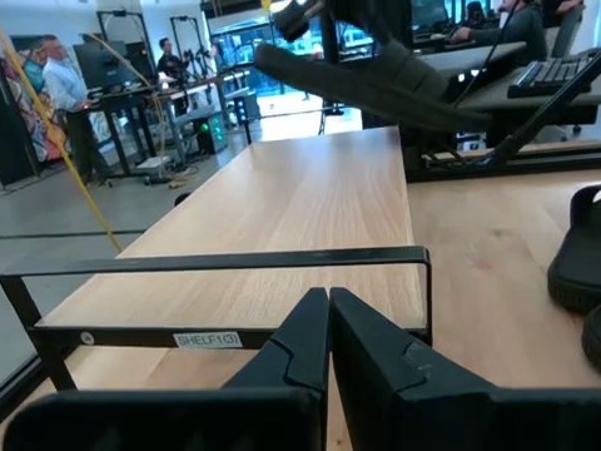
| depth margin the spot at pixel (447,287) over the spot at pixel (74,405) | 0.411 meters |
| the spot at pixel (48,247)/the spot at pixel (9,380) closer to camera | the spot at pixel (9,380) |
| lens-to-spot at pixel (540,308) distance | 0.391 meters |
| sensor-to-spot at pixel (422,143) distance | 0.742 meters |
